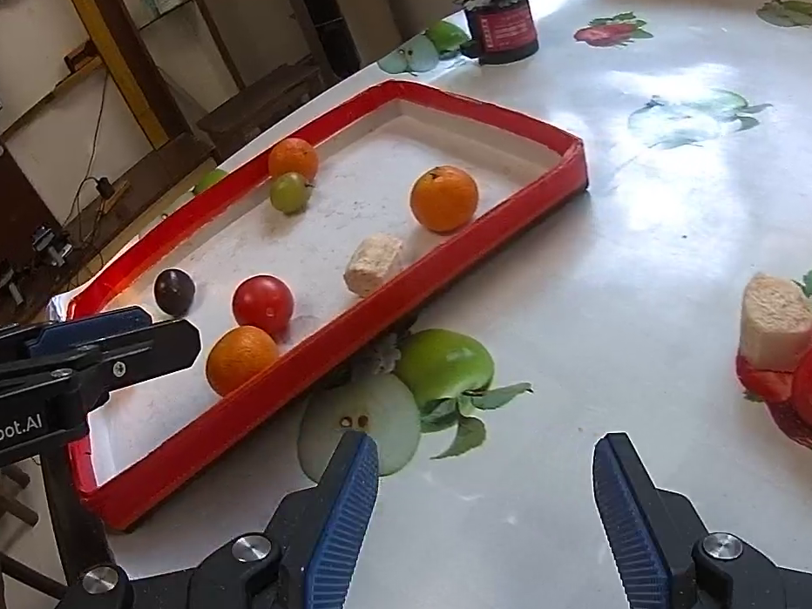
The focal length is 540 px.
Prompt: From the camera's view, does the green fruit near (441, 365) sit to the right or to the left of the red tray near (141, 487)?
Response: right

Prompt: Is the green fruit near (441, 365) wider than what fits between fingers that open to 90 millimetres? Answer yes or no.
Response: No.

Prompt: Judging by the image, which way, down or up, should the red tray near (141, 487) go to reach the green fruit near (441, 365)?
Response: up

